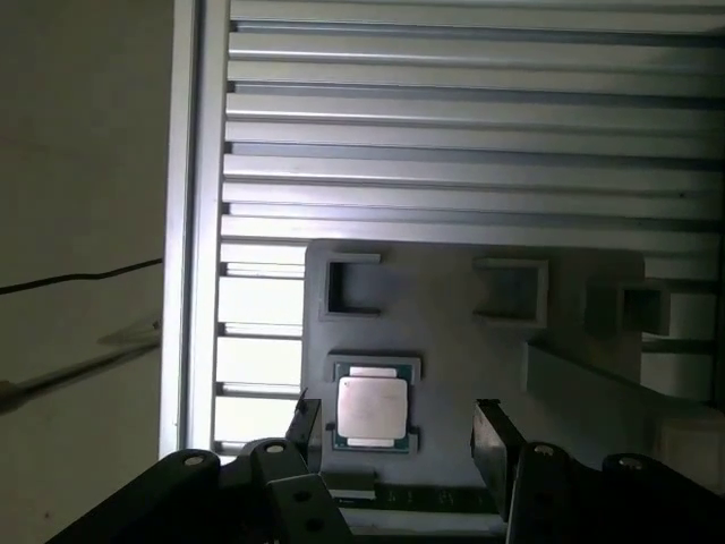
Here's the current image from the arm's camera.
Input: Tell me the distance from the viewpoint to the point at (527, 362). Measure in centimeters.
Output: 28.5
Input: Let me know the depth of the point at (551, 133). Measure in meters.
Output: 0.288
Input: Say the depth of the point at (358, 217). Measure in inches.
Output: 11.5
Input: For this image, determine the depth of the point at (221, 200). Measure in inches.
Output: 11.6
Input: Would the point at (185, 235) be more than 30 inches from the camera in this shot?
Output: No.
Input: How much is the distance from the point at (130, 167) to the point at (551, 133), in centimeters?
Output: 107.4
